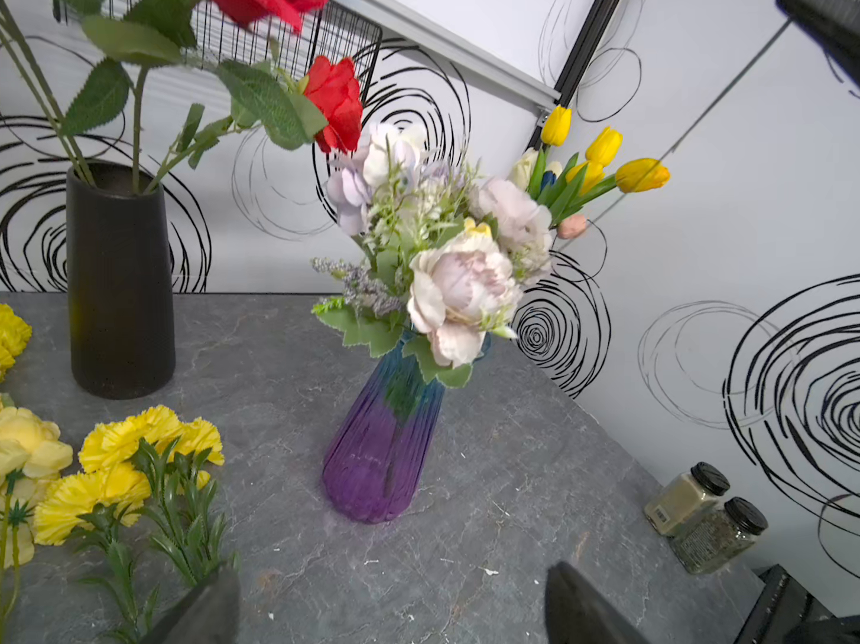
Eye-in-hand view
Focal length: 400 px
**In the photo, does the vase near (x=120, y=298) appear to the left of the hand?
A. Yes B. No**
A

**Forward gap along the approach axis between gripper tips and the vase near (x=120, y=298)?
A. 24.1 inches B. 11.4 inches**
B

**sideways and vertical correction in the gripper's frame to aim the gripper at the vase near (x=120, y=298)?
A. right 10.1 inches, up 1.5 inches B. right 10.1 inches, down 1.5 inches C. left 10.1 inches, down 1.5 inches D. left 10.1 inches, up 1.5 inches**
C

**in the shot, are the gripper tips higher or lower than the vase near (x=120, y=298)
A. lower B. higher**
A

